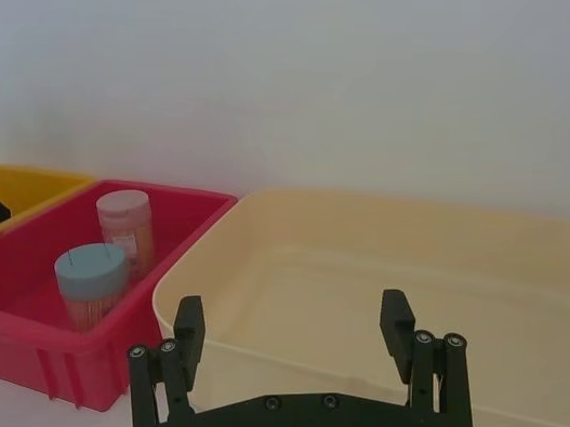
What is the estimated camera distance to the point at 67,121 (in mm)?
518

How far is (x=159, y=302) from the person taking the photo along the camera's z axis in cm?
29.0

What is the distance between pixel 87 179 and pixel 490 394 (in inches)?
18.21

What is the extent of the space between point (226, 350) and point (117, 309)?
0.101 m

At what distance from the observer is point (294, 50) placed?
0.411 metres

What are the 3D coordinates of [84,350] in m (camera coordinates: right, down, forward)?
(-0.122, 0.084, 0.255)

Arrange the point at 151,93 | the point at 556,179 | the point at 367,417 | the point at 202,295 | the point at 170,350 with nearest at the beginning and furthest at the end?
the point at 367,417 → the point at 170,350 → the point at 202,295 → the point at 556,179 → the point at 151,93

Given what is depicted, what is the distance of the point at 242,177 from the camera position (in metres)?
0.490

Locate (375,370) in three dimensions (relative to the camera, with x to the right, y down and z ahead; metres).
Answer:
(0.072, 0.125, 0.338)

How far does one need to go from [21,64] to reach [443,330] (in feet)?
1.802

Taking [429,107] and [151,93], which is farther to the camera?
[151,93]

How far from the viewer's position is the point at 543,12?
0.344 meters

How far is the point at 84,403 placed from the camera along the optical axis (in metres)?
0.295

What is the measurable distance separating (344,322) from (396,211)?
0.132 meters

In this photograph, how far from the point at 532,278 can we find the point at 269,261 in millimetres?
264

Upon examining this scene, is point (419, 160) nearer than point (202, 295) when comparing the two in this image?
No

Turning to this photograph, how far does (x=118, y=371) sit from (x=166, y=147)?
0.282 m

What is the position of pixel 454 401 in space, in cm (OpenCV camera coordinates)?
(5.1, 5.7, 12.9)

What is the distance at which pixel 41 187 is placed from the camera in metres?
0.520

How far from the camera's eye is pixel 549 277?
0.416m

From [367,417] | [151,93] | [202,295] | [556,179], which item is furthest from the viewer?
[151,93]

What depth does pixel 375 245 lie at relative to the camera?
458 millimetres

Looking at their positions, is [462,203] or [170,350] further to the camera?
[462,203]
